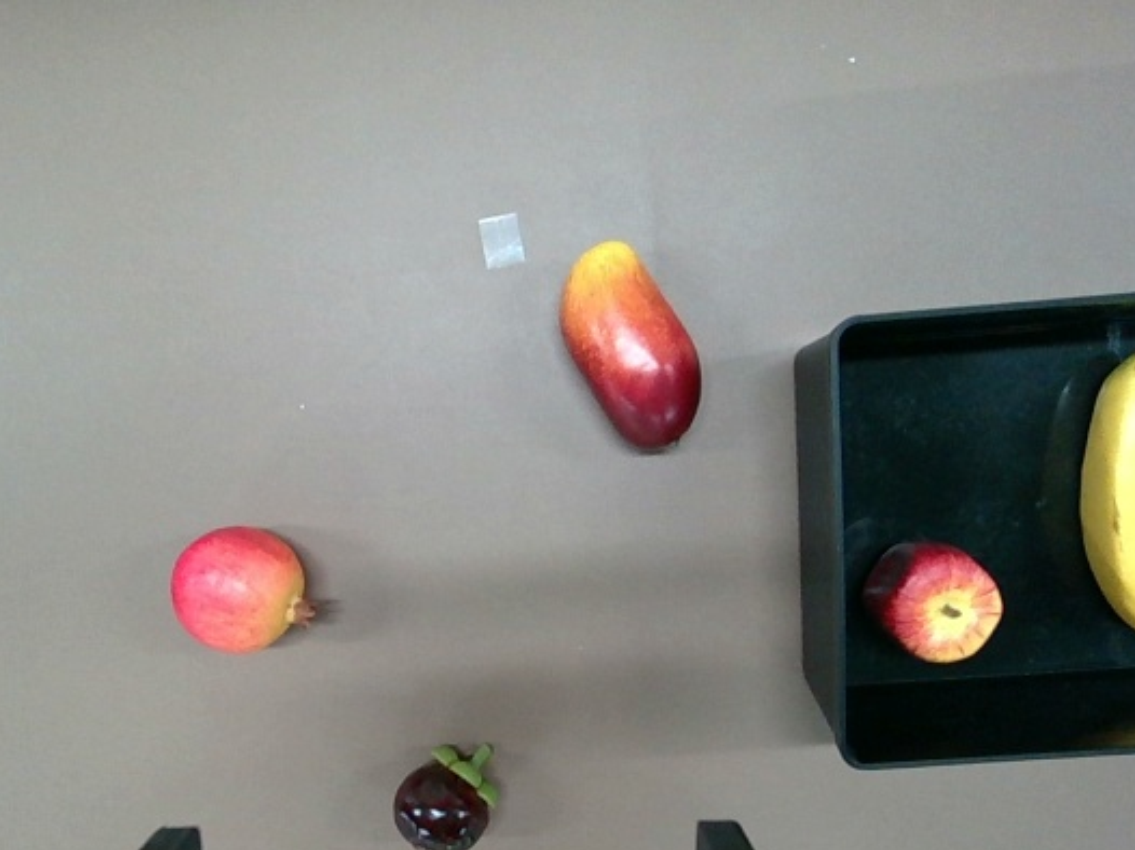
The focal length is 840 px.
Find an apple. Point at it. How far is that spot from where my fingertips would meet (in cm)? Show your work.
Where the fingertips would meet: at (454, 843), depth ≈ 16.4 cm
Apple: at (928, 592), depth ≈ 46.9 cm
Ahead = object depth - fingertip depth = 46.9 - 16.4 = 30.5 cm
Right of the fingertips ≈ 24.8 cm
Down from the fingertips ≈ -2.6 cm
Total distance = sqrt(ahead^2 + right^2 + down^2) = sqrt(30.5^2 + 24.8^2 + (-2.6)^2) = 39.4 cm
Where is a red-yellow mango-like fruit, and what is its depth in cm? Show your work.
Location: (626, 339)
Opposite edges: (579, 261), (683, 434)
Span in the image = sqrt((683 - 579)^2 + (434 - 261)^2) = 202 px
True span ≈ 11.6 cm
Depth = focal length * true span / span in the image = 840 * 11.6 / 202 = 48.2 cm
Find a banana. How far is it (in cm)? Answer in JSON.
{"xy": [1131, 559], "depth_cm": 48.2}
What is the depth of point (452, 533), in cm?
54.0
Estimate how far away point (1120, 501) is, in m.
0.480
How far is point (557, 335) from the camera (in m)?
0.517
